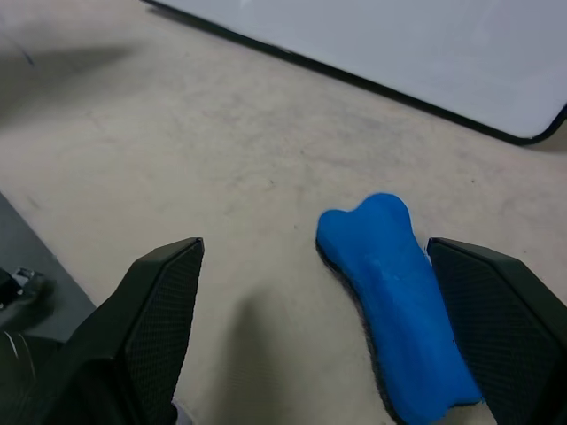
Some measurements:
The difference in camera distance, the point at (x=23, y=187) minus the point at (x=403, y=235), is 3.0cm.
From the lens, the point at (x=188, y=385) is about 11.1cm away.
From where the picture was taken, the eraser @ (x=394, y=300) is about 11.5cm away.
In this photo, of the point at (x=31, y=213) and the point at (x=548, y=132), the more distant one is the point at (x=548, y=132).
